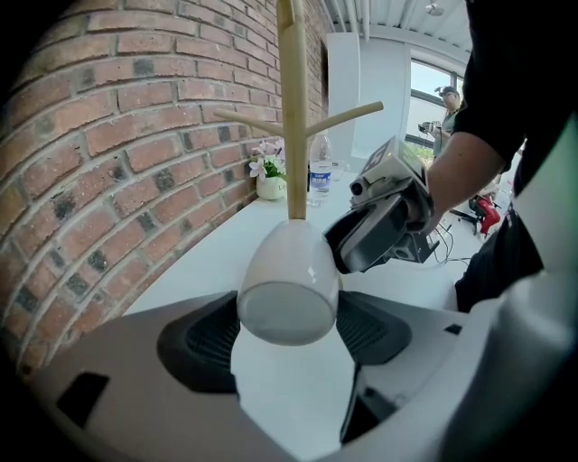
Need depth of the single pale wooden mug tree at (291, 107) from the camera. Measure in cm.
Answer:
8.5 centimeters
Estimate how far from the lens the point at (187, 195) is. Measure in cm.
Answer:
27.0 centimeters
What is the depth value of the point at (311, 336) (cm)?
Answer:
7.0 centimeters
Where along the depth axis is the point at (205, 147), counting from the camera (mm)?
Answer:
274 millimeters
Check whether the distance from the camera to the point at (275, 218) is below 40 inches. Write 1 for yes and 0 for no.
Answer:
1
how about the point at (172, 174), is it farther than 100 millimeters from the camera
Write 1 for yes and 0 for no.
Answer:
1
